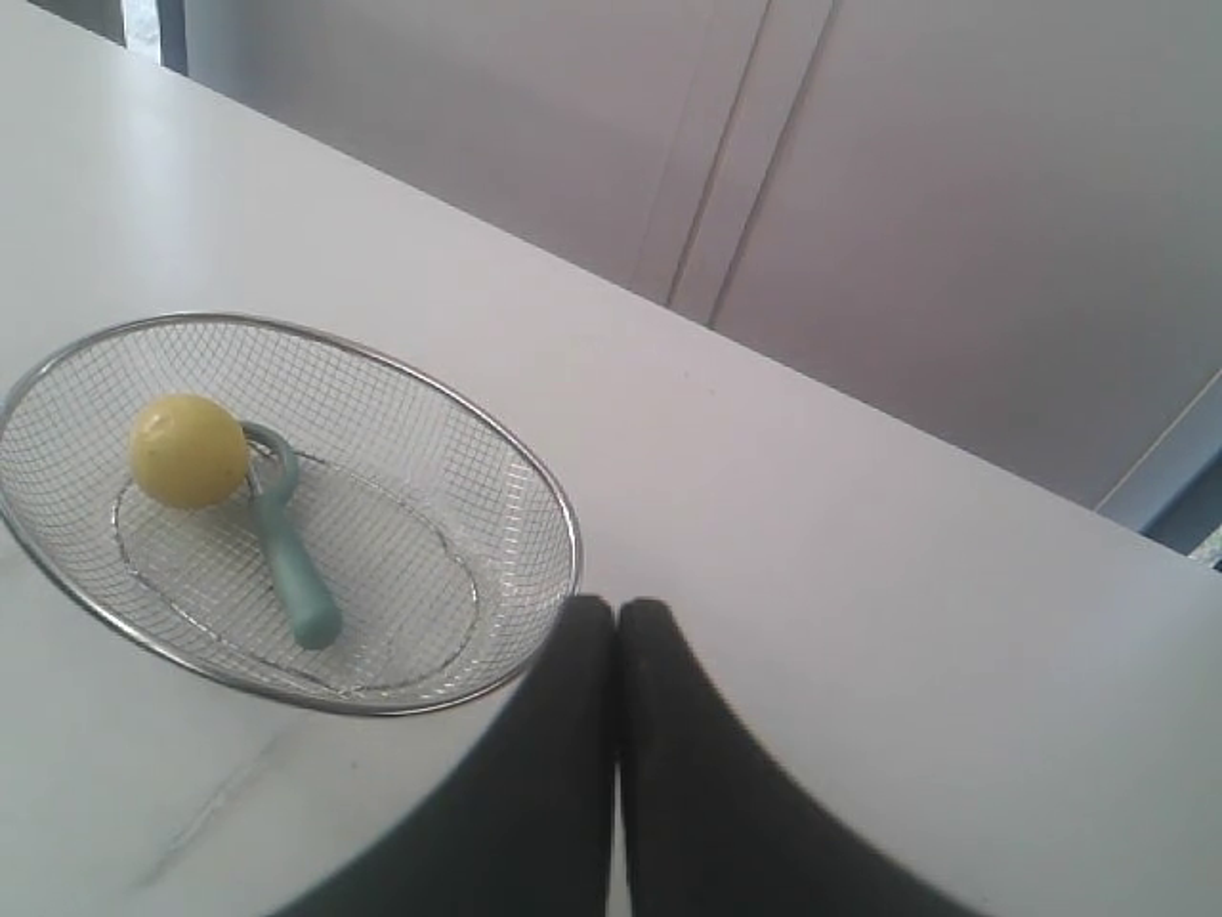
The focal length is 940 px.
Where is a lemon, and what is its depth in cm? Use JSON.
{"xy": [188, 444], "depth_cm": 48.4}
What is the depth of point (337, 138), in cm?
142.7
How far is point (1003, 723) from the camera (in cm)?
55.3
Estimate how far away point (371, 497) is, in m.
0.561
